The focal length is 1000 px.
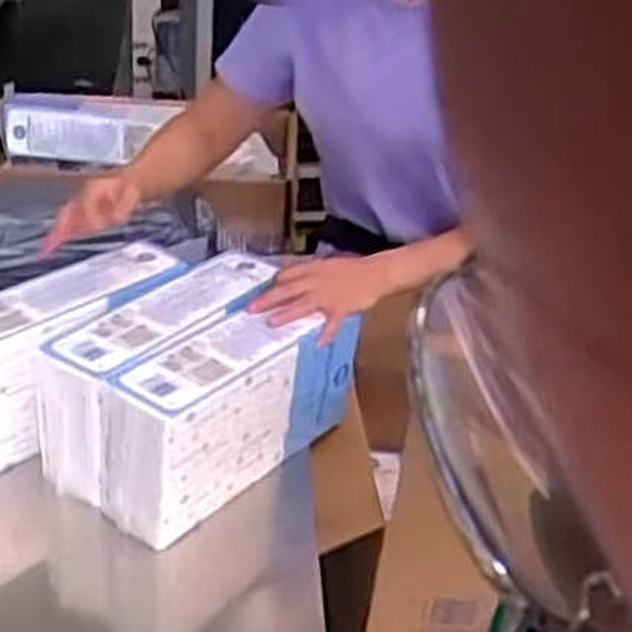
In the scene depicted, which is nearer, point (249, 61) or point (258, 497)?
point (258, 497)

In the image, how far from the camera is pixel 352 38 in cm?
113.2

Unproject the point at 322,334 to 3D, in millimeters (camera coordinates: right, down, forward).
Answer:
(6, 20, 1041)

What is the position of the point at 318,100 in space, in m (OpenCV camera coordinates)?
(0.001, -0.243, 1.156)

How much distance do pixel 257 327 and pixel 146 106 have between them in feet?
2.54

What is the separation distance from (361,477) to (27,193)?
719mm

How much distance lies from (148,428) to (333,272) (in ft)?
0.94

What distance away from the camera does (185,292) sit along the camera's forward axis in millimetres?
1074

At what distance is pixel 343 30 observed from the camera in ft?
3.73

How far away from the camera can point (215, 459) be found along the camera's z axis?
0.95 metres

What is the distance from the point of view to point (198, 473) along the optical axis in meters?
0.93

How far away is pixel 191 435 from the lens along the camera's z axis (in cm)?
89.9

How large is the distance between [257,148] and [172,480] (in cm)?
84.5

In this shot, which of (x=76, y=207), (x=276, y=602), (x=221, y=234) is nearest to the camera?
(x=276, y=602)

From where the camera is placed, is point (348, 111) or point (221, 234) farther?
point (221, 234)

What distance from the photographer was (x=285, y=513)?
1.10m

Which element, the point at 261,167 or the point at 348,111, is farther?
the point at 261,167

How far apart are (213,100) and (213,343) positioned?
382mm

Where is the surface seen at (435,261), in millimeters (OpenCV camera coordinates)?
(126, -57, 1091)

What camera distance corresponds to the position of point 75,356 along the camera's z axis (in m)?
0.94

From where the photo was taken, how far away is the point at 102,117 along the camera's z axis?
170.2 cm

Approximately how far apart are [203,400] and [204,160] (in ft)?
1.44

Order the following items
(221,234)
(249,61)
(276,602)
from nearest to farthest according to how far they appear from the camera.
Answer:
1. (276,602)
2. (249,61)
3. (221,234)
